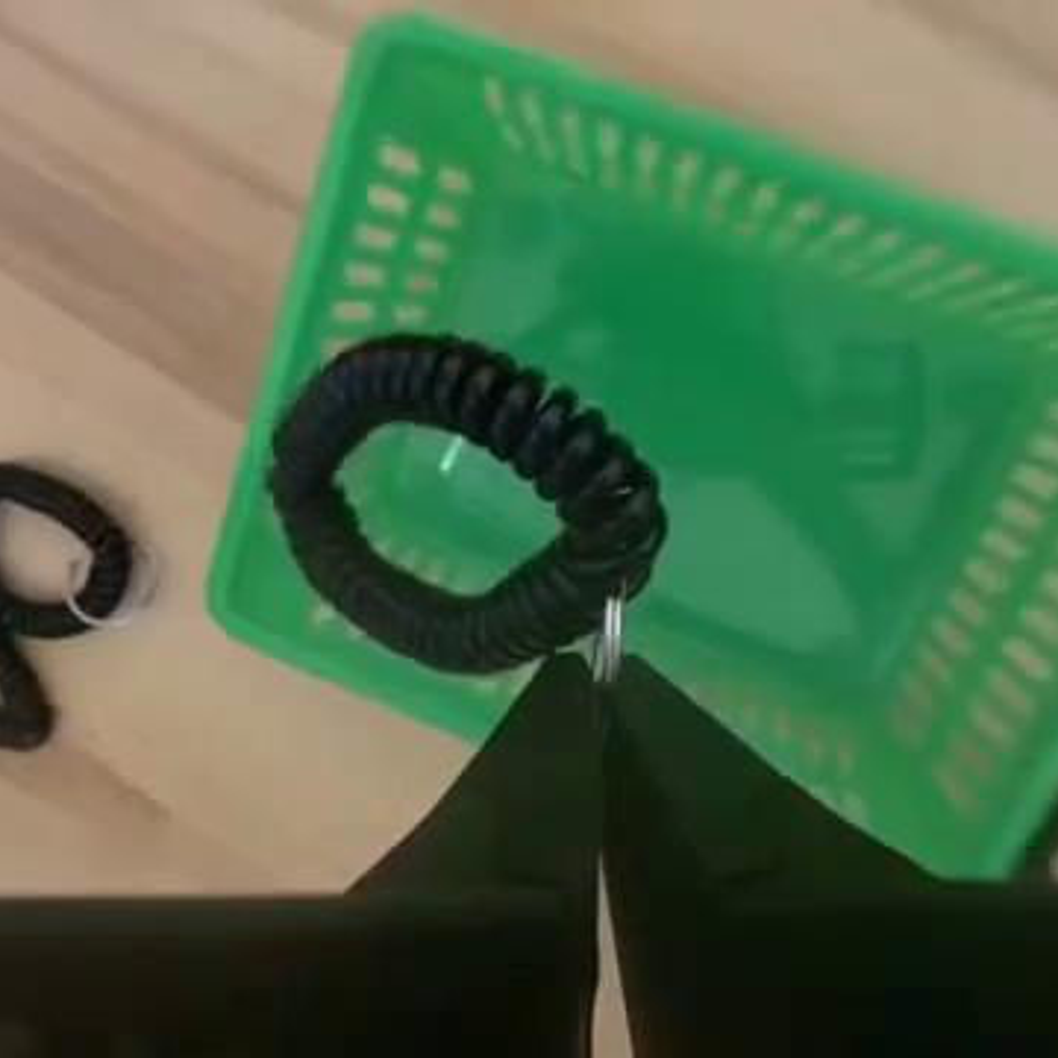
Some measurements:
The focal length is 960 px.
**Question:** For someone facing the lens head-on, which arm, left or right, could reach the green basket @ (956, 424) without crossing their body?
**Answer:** left

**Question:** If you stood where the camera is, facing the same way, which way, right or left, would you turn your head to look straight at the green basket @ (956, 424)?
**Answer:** right

